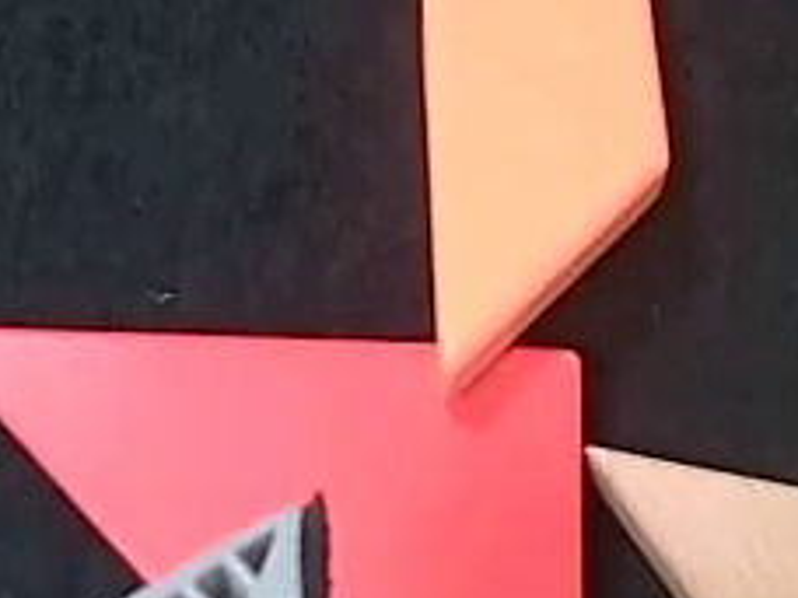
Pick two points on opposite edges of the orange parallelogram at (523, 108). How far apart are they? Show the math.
Physical size ≈ 2.6 cm
Edge pixels: (426, 114), (664, 101)
Size in the image = √((664 - 426)² + (114 - 101)²) = 238 px
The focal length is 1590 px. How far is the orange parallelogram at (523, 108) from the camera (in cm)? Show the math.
Distance from the camera = focal length × physical size / size in the image = 1590 × 2.6 / 238 = 17.4 cm
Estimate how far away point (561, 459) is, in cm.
16.9
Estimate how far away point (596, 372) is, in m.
0.175
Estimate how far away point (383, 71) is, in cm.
18.6
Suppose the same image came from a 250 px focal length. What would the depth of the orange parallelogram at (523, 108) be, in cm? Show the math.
Distance from the camera = focal length × physical size / size in the image = 250 × 2.6 / 238 = 2.7 cm
